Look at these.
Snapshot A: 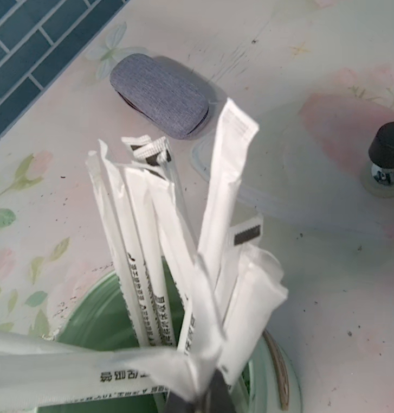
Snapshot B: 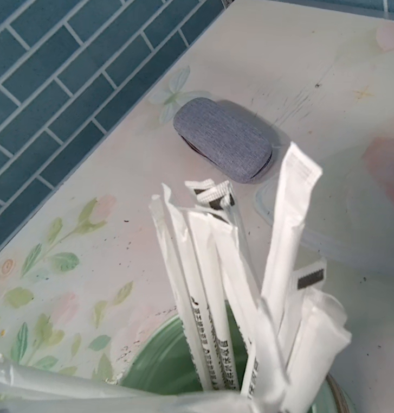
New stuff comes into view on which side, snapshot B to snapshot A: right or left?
Right.
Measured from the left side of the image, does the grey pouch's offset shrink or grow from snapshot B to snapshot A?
Shrink.
